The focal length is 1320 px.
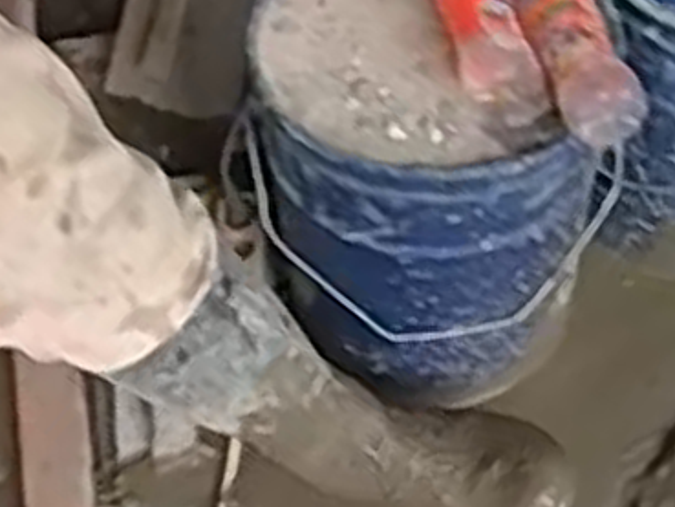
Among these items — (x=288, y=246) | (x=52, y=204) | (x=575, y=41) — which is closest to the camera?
(x=52, y=204)

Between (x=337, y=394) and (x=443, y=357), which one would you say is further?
(x=443, y=357)

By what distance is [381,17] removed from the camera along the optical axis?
1.099 meters

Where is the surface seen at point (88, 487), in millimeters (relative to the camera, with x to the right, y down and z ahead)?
(-222, 210, 1235)

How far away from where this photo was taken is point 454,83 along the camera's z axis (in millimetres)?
1040

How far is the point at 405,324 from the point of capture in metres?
1.161

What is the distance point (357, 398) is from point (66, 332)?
0.338 m

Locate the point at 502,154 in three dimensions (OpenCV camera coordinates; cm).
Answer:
(12.6, -7.5, 100.1)

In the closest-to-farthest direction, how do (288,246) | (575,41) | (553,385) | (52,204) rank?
(52,204) < (575,41) < (288,246) < (553,385)

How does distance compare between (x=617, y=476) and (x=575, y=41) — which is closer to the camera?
(x=575, y=41)

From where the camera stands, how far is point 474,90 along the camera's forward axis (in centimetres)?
102.9

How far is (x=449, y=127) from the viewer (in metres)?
1.019

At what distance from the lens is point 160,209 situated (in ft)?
2.421

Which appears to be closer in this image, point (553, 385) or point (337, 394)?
point (337, 394)

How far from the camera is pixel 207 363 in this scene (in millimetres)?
892

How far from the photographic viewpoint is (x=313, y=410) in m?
0.991

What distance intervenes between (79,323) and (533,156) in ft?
1.242

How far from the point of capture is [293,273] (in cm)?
116.6

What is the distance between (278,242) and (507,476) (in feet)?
0.929

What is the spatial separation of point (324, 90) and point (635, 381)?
0.455 metres

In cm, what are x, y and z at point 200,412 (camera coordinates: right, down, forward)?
(-9.3, 10.9, 93.5)

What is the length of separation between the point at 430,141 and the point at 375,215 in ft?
0.249

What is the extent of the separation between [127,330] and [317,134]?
0.923ft
